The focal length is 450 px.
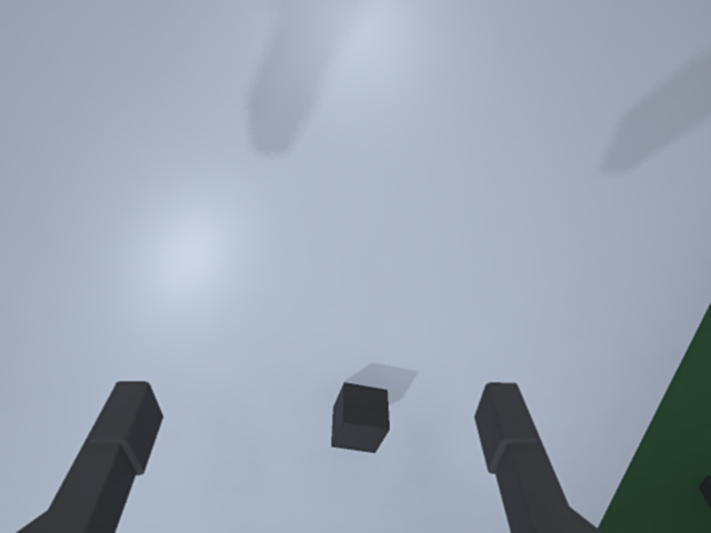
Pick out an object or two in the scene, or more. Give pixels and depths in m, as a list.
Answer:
- cube (360, 418): 0.217 m

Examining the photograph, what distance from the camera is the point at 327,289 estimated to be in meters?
0.19

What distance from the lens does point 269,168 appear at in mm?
153

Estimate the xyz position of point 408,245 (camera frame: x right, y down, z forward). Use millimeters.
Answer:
(20, -8, 174)

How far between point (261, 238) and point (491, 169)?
0.09 metres

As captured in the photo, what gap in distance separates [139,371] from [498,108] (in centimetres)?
20.3

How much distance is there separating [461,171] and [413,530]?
31.6 centimetres

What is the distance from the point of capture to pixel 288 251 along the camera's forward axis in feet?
0.58

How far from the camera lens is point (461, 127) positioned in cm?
14.3

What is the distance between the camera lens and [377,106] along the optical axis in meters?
0.14

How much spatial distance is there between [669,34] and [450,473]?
0.864 ft

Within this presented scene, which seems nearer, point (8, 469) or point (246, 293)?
point (246, 293)

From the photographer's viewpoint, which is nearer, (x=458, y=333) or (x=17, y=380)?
(x=458, y=333)

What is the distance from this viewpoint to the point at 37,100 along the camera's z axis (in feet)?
0.45

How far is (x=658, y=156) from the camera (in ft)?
0.49

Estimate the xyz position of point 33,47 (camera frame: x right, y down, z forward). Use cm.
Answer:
(-9.2, -6.3, 12.8)

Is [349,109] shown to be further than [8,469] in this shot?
No

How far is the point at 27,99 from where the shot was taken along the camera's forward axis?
0.14 metres
